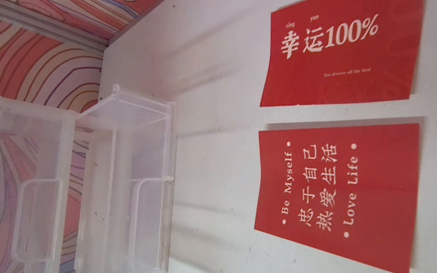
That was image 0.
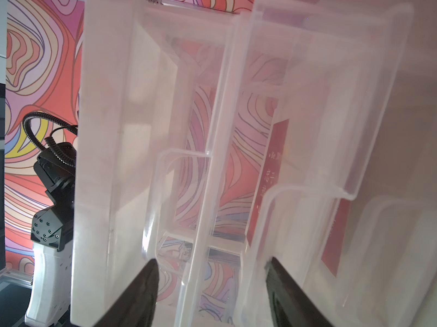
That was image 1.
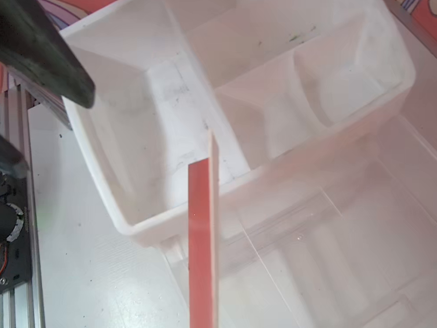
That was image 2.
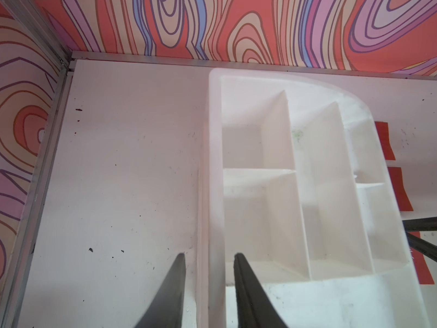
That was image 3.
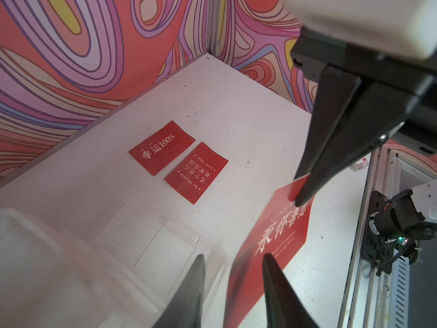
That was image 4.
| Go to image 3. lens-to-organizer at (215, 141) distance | 118 millimetres. |
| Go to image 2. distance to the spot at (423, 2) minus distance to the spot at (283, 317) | 172 millimetres. |
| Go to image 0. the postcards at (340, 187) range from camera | 216 millimetres. |
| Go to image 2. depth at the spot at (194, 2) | 270 millimetres. |
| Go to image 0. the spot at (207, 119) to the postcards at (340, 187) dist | 209 millimetres. |
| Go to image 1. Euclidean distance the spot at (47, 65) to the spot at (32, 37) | 95 millimetres. |
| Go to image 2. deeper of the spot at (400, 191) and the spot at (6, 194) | The spot at (6, 194). |
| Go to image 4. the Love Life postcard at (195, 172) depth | 480 millimetres. |
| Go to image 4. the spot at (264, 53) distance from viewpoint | 668 millimetres. |
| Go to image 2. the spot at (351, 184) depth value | 421 millimetres. |
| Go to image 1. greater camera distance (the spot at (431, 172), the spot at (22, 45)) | The spot at (22, 45). |
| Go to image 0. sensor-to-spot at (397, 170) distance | 183 millimetres. |
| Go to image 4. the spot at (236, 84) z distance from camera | 670 millimetres. |
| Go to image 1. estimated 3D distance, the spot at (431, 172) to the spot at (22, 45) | 1001 millimetres. |
